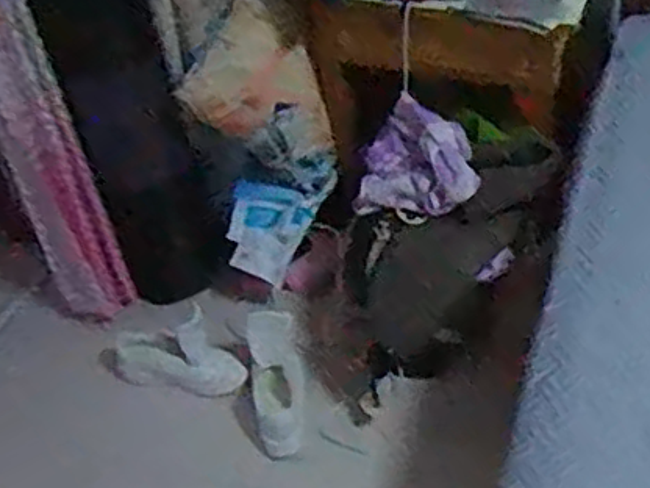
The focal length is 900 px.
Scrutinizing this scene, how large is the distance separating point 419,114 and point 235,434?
734 mm

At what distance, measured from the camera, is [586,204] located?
1.446 m

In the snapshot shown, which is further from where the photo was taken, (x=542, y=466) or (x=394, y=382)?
(x=394, y=382)

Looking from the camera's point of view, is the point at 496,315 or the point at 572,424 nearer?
the point at 572,424

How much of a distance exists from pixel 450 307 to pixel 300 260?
1.239ft

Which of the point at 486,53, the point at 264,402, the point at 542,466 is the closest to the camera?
the point at 542,466

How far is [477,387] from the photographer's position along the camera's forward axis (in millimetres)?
1777

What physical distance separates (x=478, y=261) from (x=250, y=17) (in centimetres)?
67.1

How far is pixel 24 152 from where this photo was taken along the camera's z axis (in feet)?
6.131

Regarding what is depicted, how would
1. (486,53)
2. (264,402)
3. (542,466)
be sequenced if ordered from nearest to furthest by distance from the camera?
(542,466), (486,53), (264,402)

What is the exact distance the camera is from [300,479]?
179.4 centimetres

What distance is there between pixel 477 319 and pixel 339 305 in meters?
0.287

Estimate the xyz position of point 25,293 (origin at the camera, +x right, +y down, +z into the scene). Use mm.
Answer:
(-618, 103, 2039)

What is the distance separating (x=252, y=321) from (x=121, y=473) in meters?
0.384

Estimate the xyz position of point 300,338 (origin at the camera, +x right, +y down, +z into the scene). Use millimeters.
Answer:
(-41, 195, 1888)

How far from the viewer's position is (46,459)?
1.909 m

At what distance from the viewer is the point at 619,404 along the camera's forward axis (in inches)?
43.81

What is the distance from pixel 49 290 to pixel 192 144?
440mm

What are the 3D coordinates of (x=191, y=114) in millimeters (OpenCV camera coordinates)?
(-263, -266, 1911)

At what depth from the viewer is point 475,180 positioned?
163.7 centimetres

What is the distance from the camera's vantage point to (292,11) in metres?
1.852

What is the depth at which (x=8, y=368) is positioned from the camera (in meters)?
1.988
